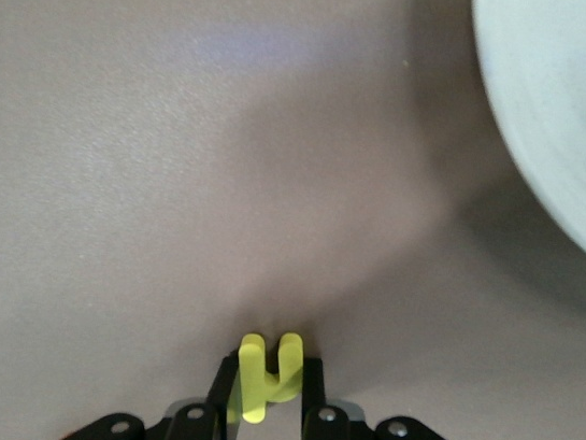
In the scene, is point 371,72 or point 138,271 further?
point 138,271

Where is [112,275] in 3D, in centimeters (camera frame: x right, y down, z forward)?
(-6.6, 2.1, 15.3)

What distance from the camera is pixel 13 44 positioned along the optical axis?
0.451 ft

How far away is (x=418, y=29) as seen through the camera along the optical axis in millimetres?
126

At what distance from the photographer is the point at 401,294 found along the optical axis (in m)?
0.146

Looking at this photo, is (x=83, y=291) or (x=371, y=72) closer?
(x=371, y=72)

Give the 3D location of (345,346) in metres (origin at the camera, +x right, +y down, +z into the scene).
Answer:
(0.020, 0.047, 0.152)

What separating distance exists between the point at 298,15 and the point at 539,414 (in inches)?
6.53

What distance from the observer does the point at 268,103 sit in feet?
0.443

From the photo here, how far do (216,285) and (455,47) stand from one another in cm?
11.1

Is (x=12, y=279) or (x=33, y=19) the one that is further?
(x=12, y=279)

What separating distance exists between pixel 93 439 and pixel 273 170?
0.092m

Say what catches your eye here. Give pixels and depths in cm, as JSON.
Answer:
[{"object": "beige plate", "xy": [568, 114], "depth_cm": 12.2}]

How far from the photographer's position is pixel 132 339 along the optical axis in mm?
158

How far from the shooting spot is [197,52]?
0.437ft

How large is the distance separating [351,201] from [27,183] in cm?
11.3

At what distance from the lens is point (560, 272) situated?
0.138 meters

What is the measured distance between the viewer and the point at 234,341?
155 mm
